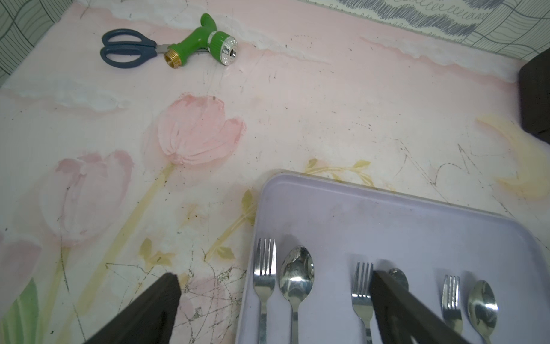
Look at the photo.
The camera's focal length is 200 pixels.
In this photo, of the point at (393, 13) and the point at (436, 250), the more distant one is the point at (393, 13).
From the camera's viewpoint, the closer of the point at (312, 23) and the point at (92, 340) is the point at (92, 340).
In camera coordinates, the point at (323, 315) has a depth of 8 inches.
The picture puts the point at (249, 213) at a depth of 10 inches.
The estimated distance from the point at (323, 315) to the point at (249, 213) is 5 inches.
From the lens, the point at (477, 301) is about 9 inches away.
